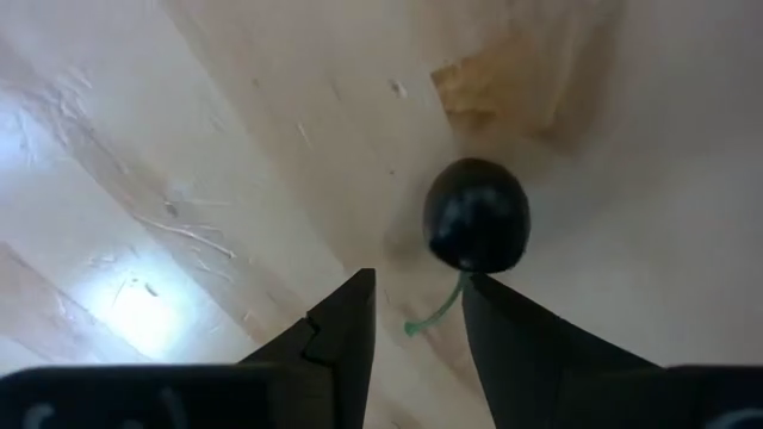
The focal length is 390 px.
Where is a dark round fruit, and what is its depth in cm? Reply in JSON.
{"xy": [477, 215], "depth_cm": 10.6}
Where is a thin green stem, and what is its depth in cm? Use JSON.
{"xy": [439, 314], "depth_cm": 15.4}
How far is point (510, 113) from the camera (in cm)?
10.9
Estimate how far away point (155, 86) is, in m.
0.105
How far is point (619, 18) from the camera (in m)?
0.096
